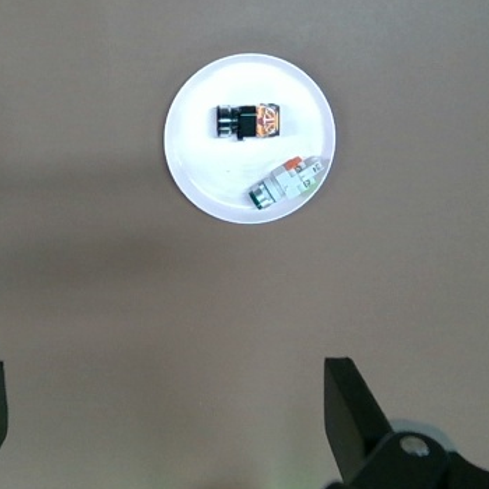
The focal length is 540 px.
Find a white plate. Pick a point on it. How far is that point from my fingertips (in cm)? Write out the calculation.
Where the fingertips would meet: pixel (164, 369), depth ≈ 16.4 cm
White plate: pixel (214, 169), depth ≈ 60.5 cm
Forward = object depth − fingertip depth = 60.5 − 16.4 = 44.1 cm
Right of the fingertips ≈ 2.7 cm
Down from the fingertips ≈ -6.3 cm
Distance = √(forward² + right² + down²) = √(44.1² + 2.7² + (-6.3)²) = 44.6 cm
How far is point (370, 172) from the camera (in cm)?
60.3
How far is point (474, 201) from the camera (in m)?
0.605
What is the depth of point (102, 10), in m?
0.584
